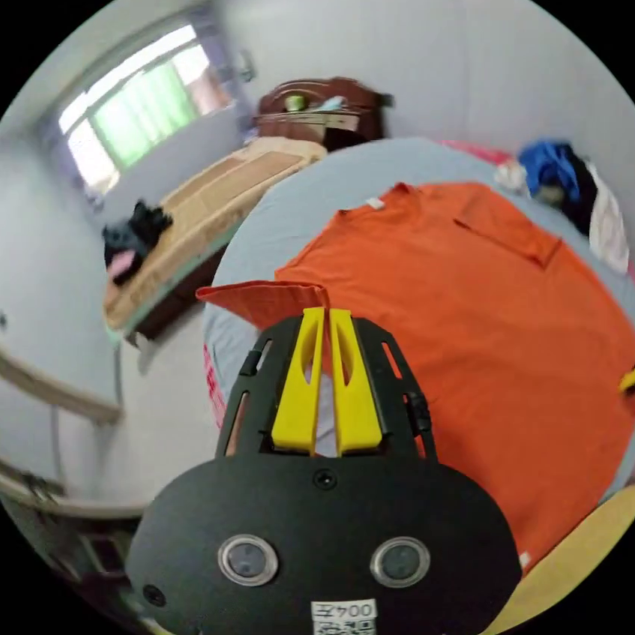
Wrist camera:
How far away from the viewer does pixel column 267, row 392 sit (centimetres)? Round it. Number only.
8
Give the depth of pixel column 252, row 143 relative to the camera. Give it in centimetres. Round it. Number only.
223
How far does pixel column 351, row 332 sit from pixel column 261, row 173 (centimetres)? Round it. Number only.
190
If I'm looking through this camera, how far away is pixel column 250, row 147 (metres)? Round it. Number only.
2.20
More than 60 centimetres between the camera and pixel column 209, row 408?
yes
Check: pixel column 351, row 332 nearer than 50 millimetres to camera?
no
